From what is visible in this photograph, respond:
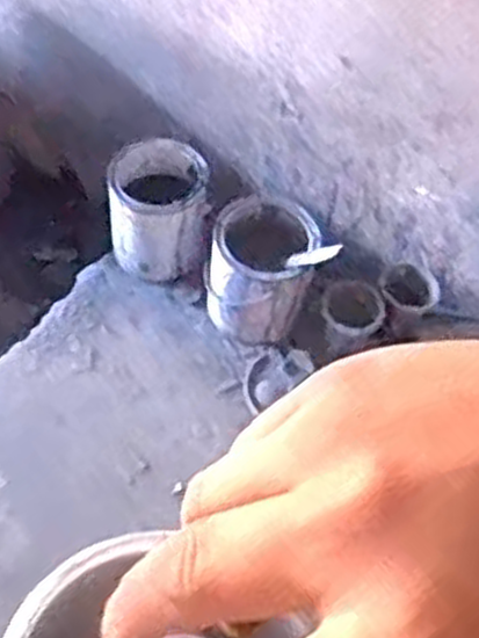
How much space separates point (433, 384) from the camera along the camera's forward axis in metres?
0.211

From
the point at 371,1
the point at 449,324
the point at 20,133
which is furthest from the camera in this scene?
the point at 20,133

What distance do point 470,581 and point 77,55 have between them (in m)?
1.692

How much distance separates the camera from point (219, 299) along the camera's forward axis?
1592 millimetres

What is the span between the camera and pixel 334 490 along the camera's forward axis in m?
0.192

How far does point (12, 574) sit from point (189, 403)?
39.1cm

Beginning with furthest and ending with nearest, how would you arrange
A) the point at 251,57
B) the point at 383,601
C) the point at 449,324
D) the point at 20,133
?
1. the point at 20,133
2. the point at 449,324
3. the point at 251,57
4. the point at 383,601

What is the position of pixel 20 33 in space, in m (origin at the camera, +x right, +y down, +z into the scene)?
(-0.441, -0.574, 1.777)

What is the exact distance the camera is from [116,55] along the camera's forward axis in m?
1.675

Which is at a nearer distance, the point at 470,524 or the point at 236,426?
the point at 470,524

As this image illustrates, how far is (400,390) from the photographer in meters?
0.210

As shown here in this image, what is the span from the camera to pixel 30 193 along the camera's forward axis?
6.435 ft

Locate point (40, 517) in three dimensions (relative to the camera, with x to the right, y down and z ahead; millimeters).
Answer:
(-315, 311, 1476)

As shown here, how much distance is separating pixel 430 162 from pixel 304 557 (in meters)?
1.337

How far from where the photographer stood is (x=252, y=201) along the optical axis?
60.87 inches

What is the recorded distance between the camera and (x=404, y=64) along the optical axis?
1.331 metres

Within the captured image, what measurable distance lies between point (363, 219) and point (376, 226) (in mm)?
26

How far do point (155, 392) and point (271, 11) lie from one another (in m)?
0.656

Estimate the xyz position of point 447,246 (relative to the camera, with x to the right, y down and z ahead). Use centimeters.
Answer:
(35.0, -12.5, 159.1)

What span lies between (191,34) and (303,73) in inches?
8.48

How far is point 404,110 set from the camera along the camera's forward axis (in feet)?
4.618

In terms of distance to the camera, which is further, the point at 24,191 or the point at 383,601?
the point at 24,191

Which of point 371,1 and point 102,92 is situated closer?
point 371,1
